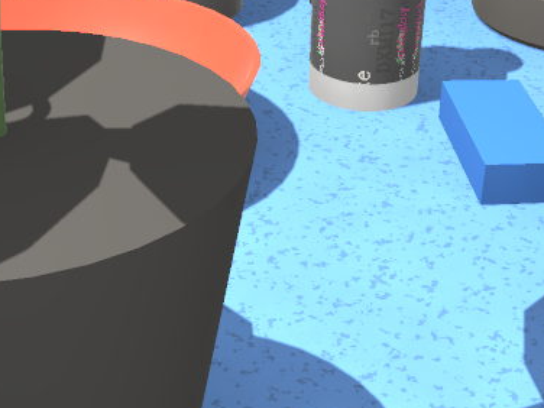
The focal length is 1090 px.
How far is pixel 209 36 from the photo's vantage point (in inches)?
20.62

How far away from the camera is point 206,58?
1.714 feet

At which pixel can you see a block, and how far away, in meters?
[504, 142], 0.472 meters

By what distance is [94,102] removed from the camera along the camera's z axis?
0.289m

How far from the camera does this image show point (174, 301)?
0.253 m

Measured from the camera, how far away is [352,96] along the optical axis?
1.762ft
